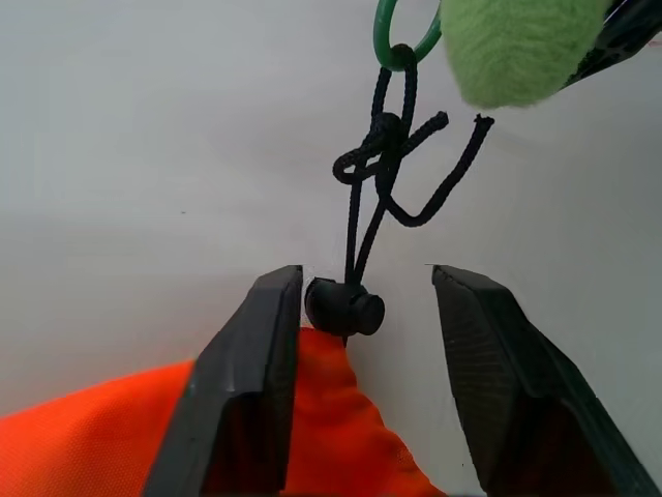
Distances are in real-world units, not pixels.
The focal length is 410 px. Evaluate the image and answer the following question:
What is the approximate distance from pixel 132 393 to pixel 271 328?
36mm

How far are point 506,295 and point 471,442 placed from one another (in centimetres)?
2.9

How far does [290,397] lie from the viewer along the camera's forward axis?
0.253 ft

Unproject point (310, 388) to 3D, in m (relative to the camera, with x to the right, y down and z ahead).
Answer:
(-0.005, 0.035, 0.105)

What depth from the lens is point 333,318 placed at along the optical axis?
4.06 inches

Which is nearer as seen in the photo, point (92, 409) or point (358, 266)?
point (92, 409)

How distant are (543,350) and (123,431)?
0.256ft

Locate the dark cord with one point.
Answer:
[377, 176]

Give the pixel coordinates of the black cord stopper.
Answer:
(343, 307)

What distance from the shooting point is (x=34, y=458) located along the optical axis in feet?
0.24

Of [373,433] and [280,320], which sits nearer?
[280,320]

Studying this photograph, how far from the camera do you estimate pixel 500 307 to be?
7.4 centimetres

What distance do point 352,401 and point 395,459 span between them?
0.058 feet

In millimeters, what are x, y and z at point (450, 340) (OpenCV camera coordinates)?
(26, 20, 92)

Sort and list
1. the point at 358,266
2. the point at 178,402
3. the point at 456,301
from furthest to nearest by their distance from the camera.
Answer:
the point at 358,266 → the point at 456,301 → the point at 178,402

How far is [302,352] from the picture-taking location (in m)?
0.10

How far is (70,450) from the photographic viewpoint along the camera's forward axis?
77 mm

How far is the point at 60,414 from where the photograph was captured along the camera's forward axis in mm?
78

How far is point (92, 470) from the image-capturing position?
0.08 meters
